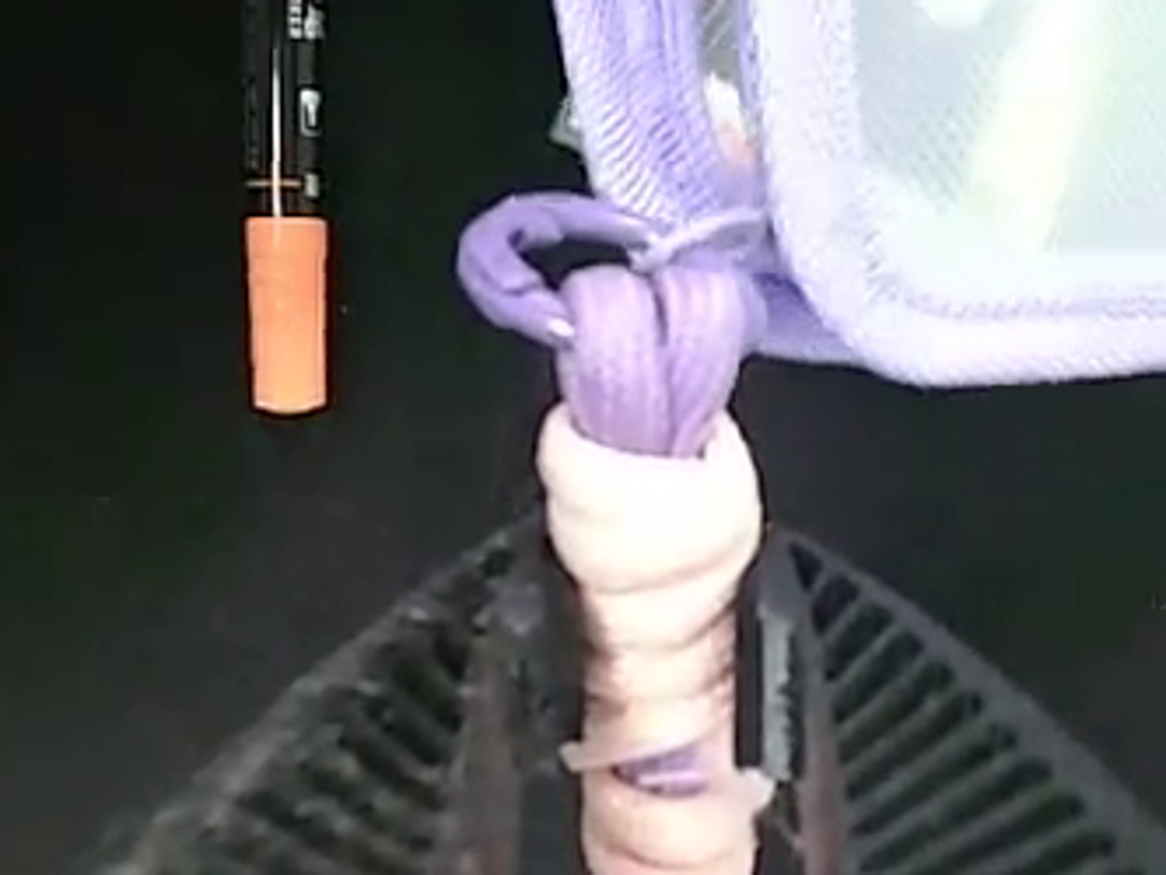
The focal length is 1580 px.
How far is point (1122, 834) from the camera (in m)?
0.10
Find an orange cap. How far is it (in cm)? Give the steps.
Position in the image: (285, 246)
Endpoints: (287, 218), (287, 414)
Apparent size = 414 - 218 = 196 px
Physical size ≈ 2.6 cm
Distance = focal length × physical size / apparent size = 1580 × 2.6 / 196 = 21.0 cm
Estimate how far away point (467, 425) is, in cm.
22.7
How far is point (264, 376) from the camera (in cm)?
21.2
